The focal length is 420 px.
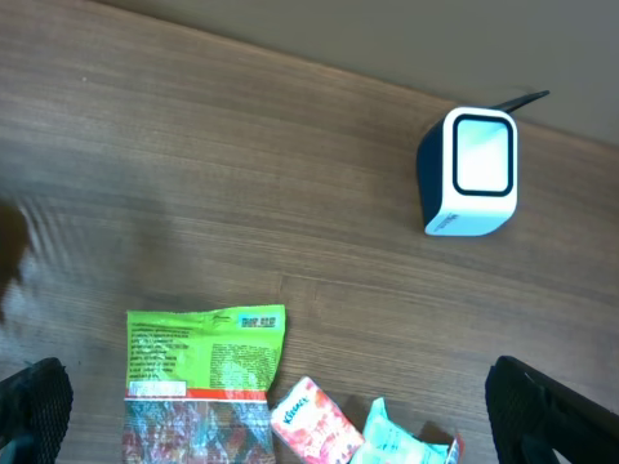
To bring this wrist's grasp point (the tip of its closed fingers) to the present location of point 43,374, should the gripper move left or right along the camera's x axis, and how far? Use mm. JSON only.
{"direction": "left", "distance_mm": 48}

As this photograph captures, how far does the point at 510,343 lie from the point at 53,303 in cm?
46.6

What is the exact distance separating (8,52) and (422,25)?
457 millimetres

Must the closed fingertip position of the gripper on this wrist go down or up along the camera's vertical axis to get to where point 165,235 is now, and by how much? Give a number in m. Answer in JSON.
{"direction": "up", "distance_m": 0.031}

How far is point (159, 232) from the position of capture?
1.349 ft

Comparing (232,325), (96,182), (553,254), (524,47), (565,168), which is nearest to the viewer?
(232,325)

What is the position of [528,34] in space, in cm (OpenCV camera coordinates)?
(23.3, -21.2, 46.3)

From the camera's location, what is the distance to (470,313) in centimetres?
46.8

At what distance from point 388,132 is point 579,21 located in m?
0.215

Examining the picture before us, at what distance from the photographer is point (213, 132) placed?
465 mm

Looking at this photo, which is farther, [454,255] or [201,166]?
[454,255]

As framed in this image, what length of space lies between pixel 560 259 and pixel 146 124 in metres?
0.511

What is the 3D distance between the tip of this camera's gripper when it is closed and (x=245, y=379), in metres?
0.284

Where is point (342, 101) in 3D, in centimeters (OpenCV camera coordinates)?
(4.0, -16.3, 52.5)

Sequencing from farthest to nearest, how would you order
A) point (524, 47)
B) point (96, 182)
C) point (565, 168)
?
point (565, 168), point (524, 47), point (96, 182)

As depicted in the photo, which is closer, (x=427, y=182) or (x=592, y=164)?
(x=427, y=182)

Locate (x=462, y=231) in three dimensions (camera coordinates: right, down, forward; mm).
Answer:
(169, -1, 480)

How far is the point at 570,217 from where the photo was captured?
0.552m

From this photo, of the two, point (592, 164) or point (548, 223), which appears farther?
point (592, 164)

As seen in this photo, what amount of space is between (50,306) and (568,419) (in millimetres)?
404

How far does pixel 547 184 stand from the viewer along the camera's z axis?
1.841 feet

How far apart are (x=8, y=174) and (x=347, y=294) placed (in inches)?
14.24

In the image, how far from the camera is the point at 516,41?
1.552ft

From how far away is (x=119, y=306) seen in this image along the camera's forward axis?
37.8cm

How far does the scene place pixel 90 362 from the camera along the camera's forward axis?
35.6 centimetres

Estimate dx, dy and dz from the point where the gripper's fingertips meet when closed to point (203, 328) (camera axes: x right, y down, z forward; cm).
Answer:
(-8.7, 5.1, 27.1)

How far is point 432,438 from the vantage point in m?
0.412
